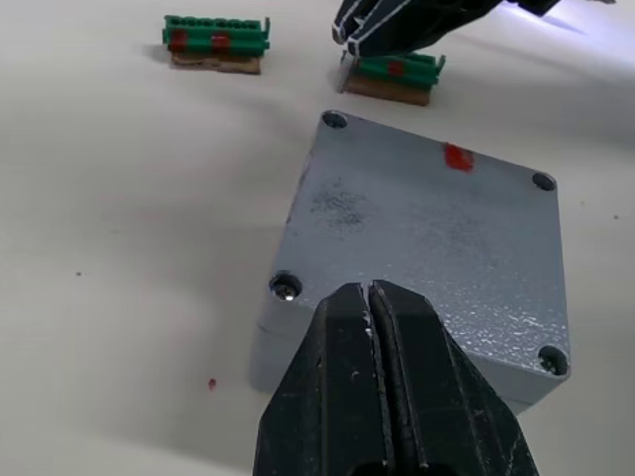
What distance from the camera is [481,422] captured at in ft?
0.201

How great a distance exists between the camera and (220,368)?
0.153 m

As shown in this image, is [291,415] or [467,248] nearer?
[291,415]

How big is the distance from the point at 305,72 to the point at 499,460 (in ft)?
0.727

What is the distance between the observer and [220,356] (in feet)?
0.508

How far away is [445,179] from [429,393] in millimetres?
102

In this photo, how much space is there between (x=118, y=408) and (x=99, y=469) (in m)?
0.016

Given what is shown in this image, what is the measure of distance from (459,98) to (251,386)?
0.590 feet

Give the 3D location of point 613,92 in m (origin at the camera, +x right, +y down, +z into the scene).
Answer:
(0.163, -0.080, 0.296)

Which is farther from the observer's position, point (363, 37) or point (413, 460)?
point (363, 37)

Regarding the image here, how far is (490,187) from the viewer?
0.515 feet

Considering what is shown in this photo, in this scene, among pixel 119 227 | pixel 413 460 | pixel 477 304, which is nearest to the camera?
pixel 413 460

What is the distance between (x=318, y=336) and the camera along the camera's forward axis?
76 millimetres

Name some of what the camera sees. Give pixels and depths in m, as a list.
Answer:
- lid (425, 222): 0.146 m

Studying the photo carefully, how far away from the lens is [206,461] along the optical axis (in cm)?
13.5

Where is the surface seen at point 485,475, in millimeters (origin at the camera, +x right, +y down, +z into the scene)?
(18, 25, 55)

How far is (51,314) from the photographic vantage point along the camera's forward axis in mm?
153

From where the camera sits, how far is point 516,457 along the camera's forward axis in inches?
2.32
